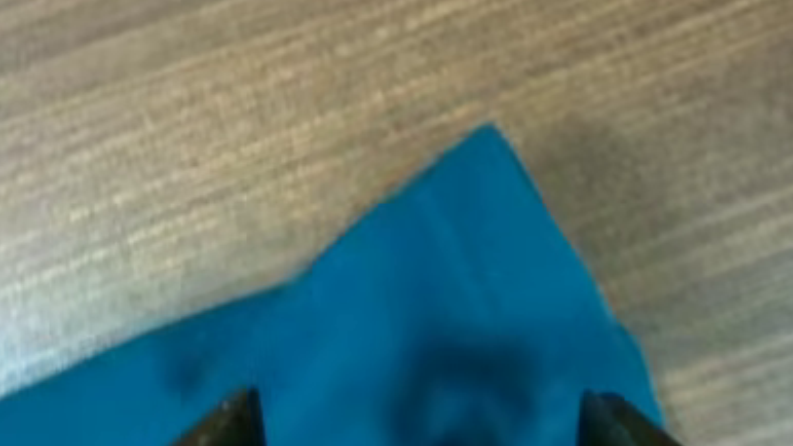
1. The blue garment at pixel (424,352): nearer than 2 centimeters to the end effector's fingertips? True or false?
False.
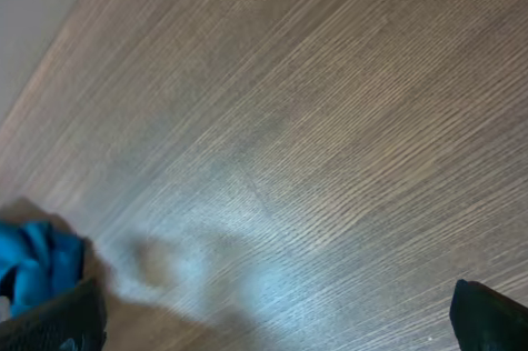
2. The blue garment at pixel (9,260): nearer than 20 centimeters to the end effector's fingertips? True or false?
False.
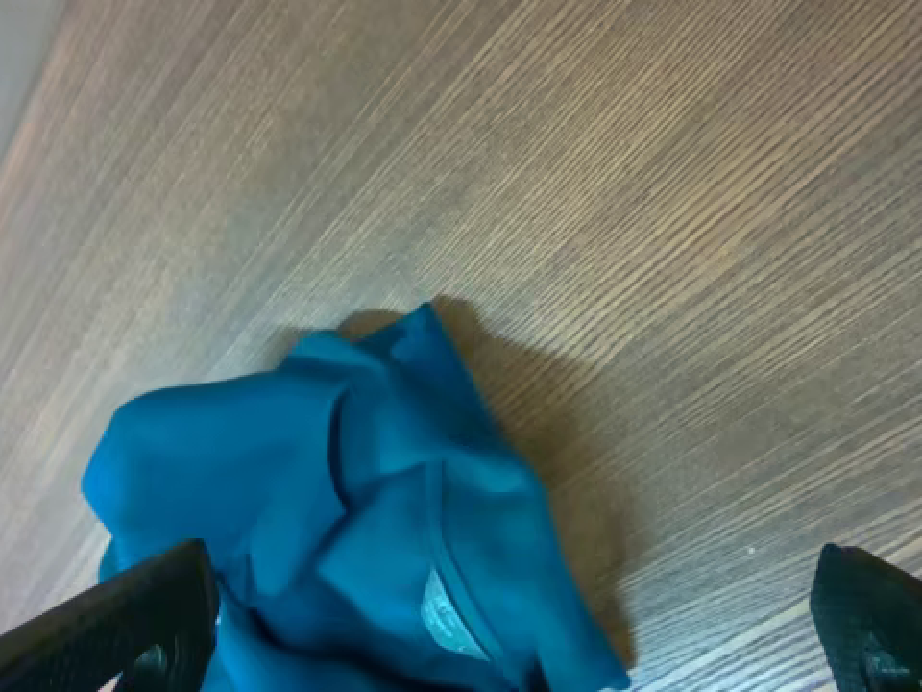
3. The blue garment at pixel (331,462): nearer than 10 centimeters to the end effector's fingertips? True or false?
False.
